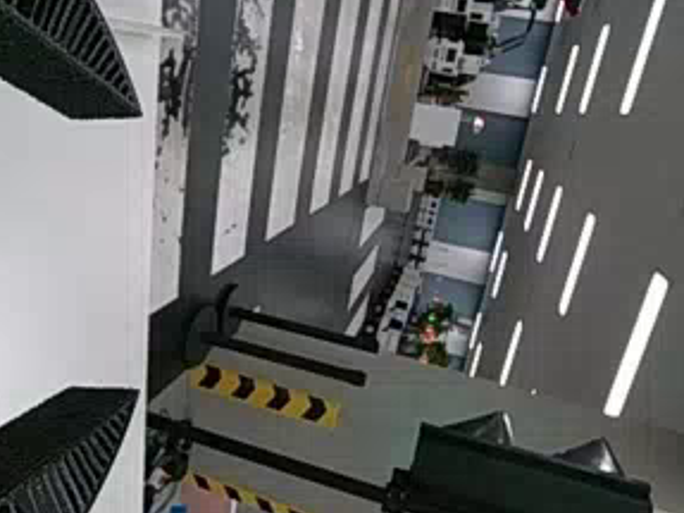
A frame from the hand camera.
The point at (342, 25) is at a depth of 3.85 m.
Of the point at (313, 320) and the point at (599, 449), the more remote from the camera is the point at (313, 320).
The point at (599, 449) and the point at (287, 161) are 2.39 m apart.
